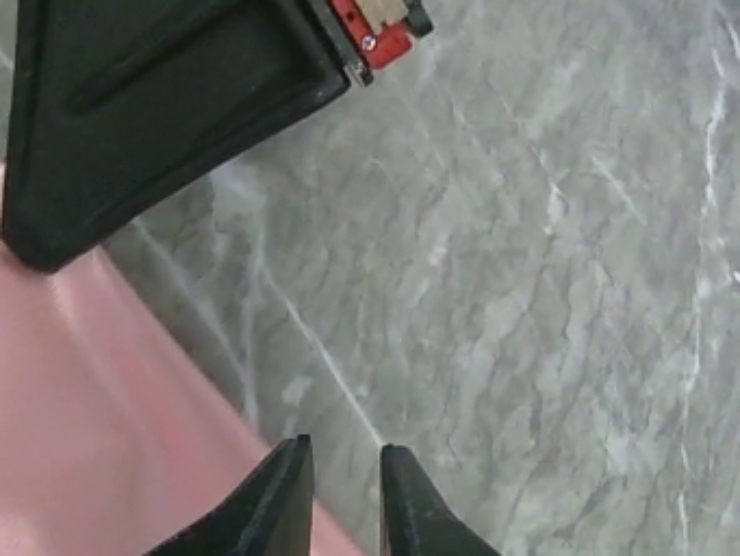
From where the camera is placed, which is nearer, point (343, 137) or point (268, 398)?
point (268, 398)

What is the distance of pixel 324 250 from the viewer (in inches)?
8.83

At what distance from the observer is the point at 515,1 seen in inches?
10.97

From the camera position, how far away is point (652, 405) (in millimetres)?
266

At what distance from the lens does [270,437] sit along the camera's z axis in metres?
0.205

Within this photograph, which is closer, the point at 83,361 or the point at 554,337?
the point at 83,361

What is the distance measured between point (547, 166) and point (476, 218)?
1.37 inches

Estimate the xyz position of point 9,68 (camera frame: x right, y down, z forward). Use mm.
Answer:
(-82, -47, 198)

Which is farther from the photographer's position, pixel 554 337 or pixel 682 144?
pixel 682 144

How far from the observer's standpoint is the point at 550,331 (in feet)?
0.831

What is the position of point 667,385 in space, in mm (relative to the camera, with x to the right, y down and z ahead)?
(96, 35, 271)

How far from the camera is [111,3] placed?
0.161 m

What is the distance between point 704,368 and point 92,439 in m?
0.198

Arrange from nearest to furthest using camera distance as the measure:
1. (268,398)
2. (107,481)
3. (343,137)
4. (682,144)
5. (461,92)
(107,481) → (268,398) → (343,137) → (461,92) → (682,144)

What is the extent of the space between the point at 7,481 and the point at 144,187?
6.8cm

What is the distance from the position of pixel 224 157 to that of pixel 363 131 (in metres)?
0.080

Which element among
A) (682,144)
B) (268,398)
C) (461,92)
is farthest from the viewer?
(682,144)

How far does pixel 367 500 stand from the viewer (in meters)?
0.213

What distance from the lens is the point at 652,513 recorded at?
10.06 inches

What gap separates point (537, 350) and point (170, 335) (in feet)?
0.356

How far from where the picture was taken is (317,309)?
0.219 meters

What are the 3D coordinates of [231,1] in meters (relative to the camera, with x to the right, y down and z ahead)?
(-0.025, -0.049, 0.156)

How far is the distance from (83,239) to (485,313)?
11.5 centimetres
